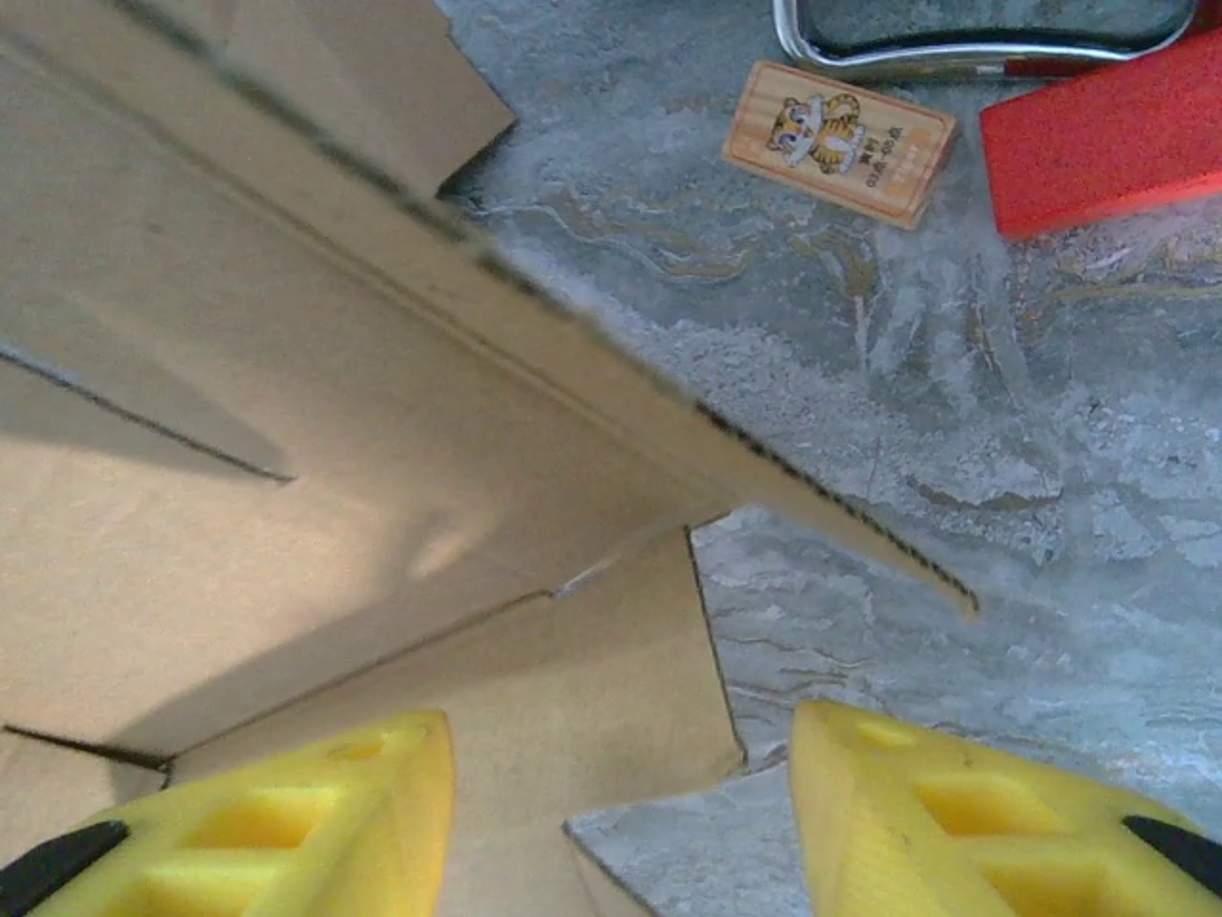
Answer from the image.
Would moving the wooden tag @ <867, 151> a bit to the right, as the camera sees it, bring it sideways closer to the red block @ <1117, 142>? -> yes
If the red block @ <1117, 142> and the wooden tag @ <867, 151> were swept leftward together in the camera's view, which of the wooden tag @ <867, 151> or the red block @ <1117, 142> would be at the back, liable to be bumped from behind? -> the red block
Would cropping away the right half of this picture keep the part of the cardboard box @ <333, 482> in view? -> yes
